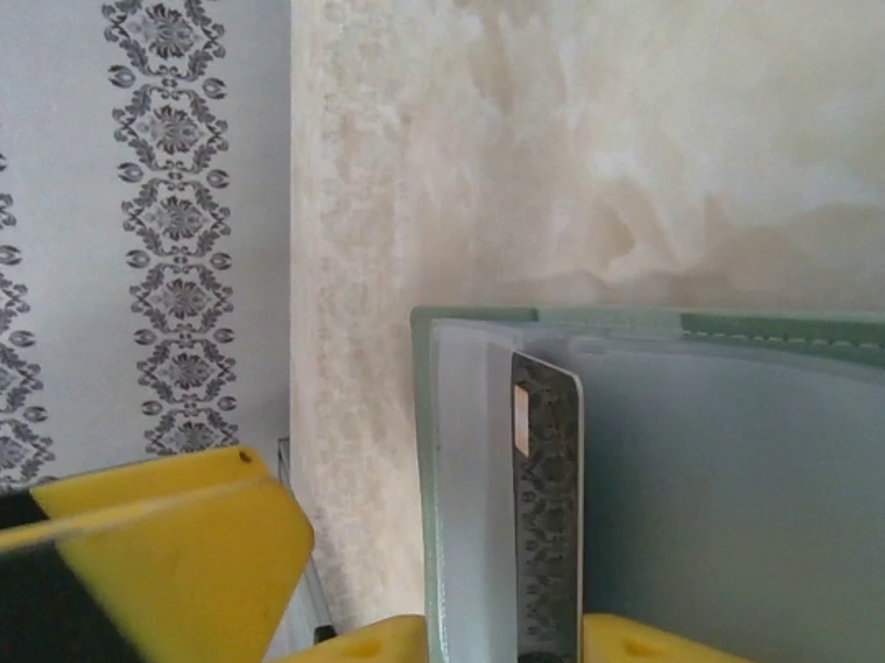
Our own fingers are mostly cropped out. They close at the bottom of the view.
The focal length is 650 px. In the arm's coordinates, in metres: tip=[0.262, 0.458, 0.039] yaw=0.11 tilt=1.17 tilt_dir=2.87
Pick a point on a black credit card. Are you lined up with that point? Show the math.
Black credit card: at (548, 527)
Going straight down, the gripper lands at: (563, 633)
Error right in the image ≈ -0.005 m
Error up in the image ≈ 0.015 m
Image right, in the arm's axes = (cos(yaw), sin(yaw)) = (cos(0.11), sin(0.11)) = (0.994, 0.110)
Image up, in the arm's axes = (-sin(yaw), cos(yaw)) = (-0.110, 0.994)
Move = error right × image right + error up × image up = -0.005 × (0.994, 0.110) + 0.015 × (-0.110, 0.994) = (-0.007, 0.014) m
Goal = tip + move = (0.262, 0.458) + (-0.007, 0.014) = (0.255, 0.472) m
Distance to move = √((-0.007)² + 0.014²) = 0.016 m
Lined up (within 0.02 m)? 0.016 < 0.02, so yes
